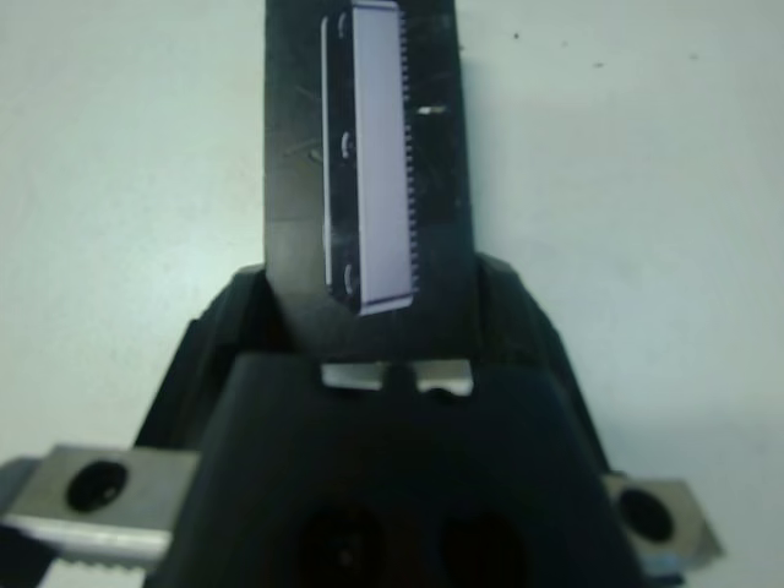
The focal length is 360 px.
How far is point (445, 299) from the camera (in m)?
0.092
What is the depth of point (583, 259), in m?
0.122
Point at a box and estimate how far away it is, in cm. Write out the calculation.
Location: (369, 235)
Endpoints: (265, 182), (467, 174)
Size in pixels = √((467 - 265)² + (182 - 174)²) = 202 px
True size ≈ 5.6 cm
Distance from the camera = focal length × true size / size in pixels = 360 × 5.6 / 202 = 10.0 cm
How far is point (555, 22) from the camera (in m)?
0.141
